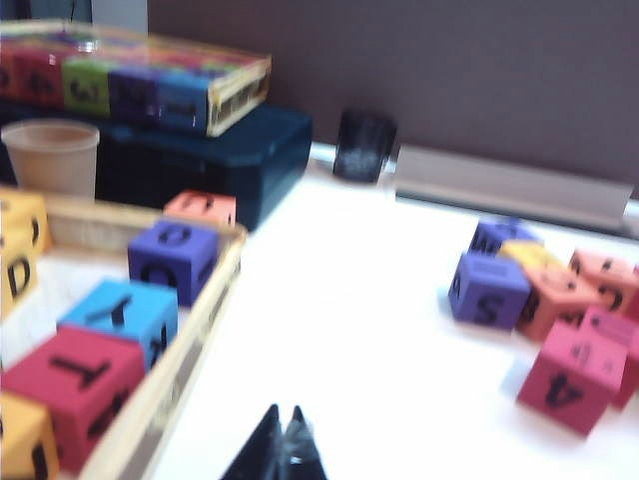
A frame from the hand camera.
Hey, how wide's the purple block at (489, 290)?
[A] 130 mm
[B] 65 mm
B
Calculate the distance from the orange block at (198, 205) to the purple block at (489, 290).
[A] 184 mm
[B] 271 mm
B
Tell me how far into the scene the purple block at (489, 290) sits, measured from the camera.
[A] 184 mm
[B] 818 mm
[C] 87 mm
[D] 388 mm
D
What's the distance to the orange block at (198, 205) from the camera position?
[A] 90 mm
[B] 195 mm
[C] 420 mm
C
